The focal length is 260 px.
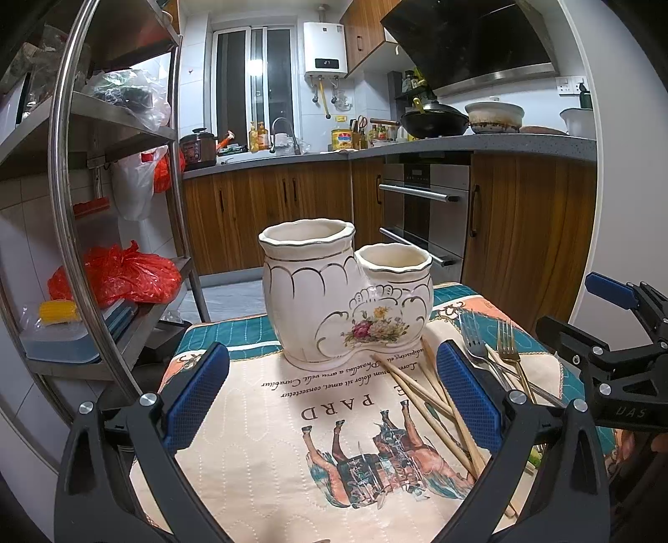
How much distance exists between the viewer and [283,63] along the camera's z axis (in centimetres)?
170.8

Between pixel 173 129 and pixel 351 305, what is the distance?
79.3 cm

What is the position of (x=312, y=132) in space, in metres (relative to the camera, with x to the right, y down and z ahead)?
(-0.156, -1.172, 1.899)

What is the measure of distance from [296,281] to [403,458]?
6.27 inches

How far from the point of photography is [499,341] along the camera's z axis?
9.63 inches

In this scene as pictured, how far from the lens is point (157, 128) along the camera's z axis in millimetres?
435

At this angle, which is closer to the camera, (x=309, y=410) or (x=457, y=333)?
(x=309, y=410)

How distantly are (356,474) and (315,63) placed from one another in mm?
2282

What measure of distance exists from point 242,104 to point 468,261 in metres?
2.137

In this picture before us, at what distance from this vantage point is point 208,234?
1.486 metres

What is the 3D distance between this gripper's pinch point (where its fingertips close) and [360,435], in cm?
10.0

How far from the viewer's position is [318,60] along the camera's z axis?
152.2cm

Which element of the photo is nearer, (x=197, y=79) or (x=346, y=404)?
(x=346, y=404)

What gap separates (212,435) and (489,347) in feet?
0.953

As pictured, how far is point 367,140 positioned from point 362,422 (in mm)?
2007

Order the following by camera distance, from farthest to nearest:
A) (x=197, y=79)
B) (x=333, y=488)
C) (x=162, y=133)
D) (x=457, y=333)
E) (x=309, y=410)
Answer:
(x=197, y=79) → (x=162, y=133) → (x=457, y=333) → (x=309, y=410) → (x=333, y=488)

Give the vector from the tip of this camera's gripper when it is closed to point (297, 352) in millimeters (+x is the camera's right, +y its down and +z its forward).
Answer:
(-31, 38, 100)

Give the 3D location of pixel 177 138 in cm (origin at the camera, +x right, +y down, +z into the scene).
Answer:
(-48.8, -43.1, 62.7)

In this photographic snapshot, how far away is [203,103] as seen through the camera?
149.4cm

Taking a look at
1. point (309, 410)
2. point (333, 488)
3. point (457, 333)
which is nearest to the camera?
point (333, 488)

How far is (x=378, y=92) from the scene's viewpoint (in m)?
1.658

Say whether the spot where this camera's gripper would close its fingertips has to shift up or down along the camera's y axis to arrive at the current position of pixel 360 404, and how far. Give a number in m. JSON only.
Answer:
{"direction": "down", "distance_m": 0.077}

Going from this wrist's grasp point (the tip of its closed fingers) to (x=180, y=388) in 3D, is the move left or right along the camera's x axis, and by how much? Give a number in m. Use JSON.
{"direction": "left", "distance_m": 0.051}

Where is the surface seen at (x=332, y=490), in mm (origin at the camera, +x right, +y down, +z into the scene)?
(1, 144, 126)

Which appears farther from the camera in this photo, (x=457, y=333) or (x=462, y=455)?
(x=457, y=333)

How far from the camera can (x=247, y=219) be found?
4.988 feet

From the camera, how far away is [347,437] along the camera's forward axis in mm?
168
